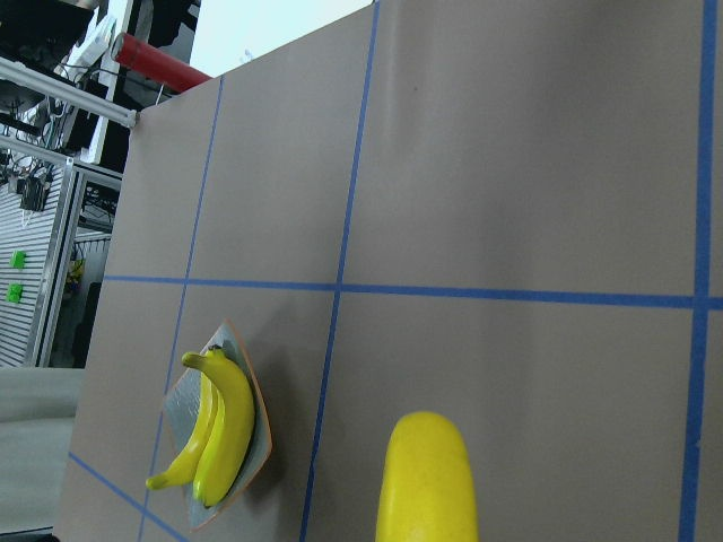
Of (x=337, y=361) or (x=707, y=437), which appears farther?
(x=337, y=361)

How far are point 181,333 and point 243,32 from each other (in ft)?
2.313

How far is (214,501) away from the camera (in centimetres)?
65.1

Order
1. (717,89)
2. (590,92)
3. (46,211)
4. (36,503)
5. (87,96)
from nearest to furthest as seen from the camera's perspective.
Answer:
(717,89) < (590,92) < (87,96) < (36,503) < (46,211)

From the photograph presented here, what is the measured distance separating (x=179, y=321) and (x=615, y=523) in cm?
75.9

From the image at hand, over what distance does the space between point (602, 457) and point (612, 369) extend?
0.072 metres

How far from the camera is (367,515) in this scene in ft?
1.885

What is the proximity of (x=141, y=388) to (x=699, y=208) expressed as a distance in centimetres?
94.2

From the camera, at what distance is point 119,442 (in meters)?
1.014

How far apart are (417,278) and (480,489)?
22.5 centimetres

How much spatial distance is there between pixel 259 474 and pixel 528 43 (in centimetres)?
62.7

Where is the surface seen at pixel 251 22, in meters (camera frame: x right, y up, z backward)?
(-0.248, 0.555, -1.169)

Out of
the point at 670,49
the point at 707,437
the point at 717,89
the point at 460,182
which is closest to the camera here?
the point at 707,437

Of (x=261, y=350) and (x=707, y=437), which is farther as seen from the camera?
(x=261, y=350)

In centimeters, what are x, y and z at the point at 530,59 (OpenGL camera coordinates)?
(17.4, 21.6, -53.7)

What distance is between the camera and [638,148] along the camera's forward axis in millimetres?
447

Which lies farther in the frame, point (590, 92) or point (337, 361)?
point (337, 361)

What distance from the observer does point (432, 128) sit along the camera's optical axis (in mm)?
611

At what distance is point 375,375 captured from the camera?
1.979ft

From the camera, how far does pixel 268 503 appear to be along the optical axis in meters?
0.689

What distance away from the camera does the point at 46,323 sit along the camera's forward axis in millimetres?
1685

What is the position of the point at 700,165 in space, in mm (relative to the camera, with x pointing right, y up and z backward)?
(269, 82, -413)

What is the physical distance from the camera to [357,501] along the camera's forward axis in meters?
0.588
